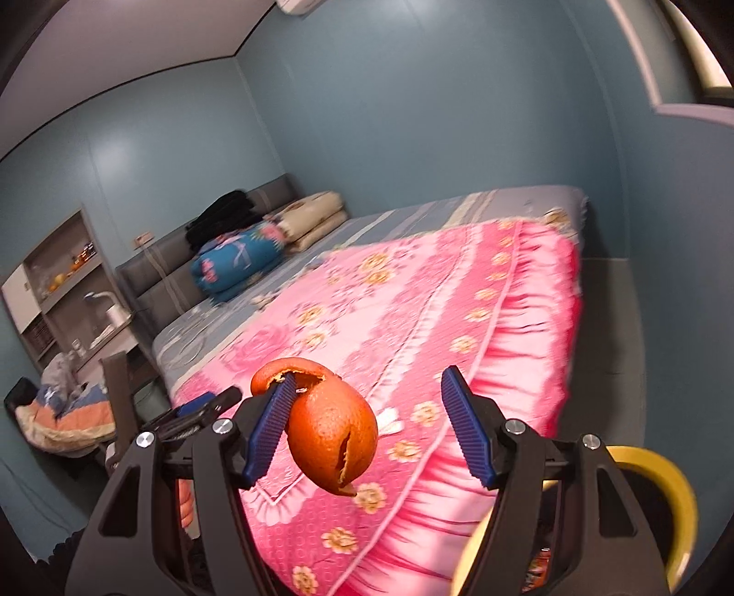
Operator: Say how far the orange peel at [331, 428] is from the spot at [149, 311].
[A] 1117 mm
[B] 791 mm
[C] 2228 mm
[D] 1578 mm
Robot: [C]
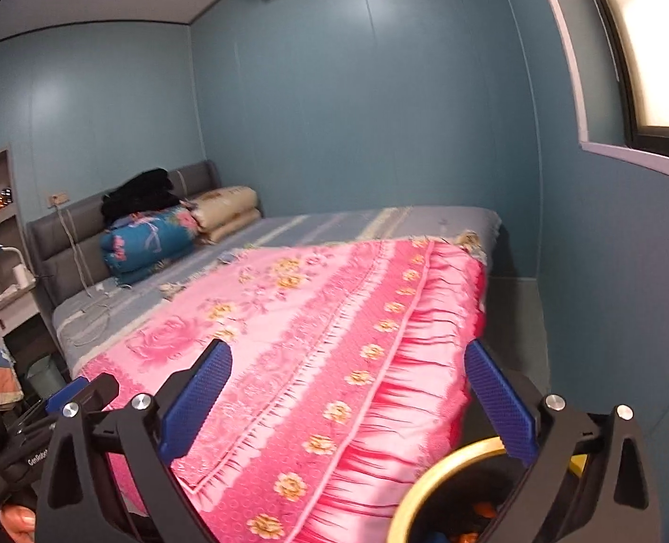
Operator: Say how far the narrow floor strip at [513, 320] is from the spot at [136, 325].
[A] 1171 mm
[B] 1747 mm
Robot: [B]
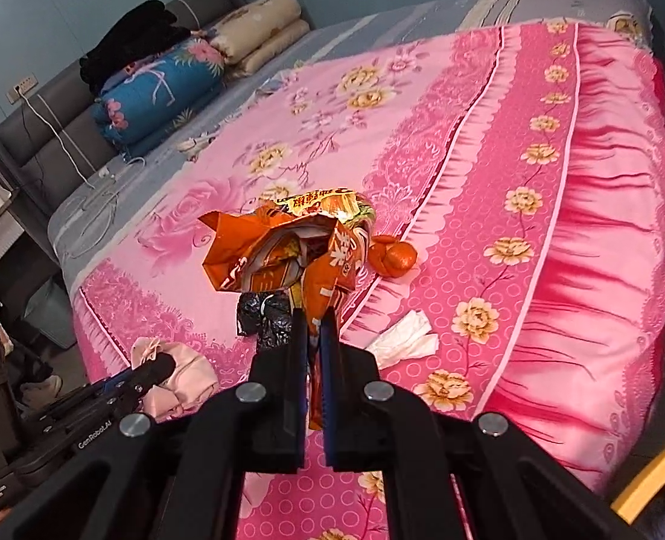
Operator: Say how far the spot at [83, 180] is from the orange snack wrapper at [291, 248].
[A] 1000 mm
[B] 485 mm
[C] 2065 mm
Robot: [C]
